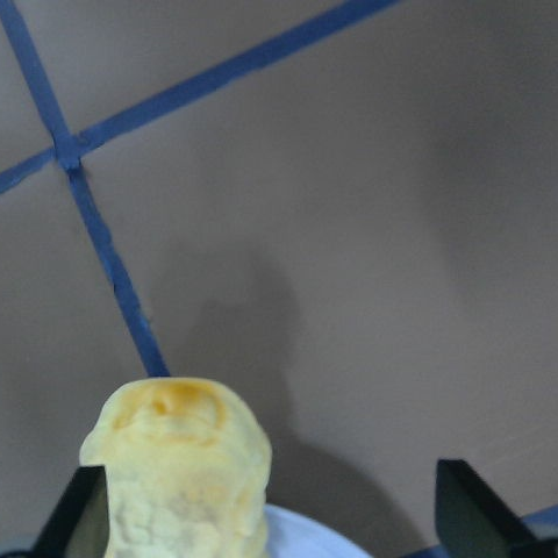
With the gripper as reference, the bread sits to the left.
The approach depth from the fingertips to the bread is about 3 cm.
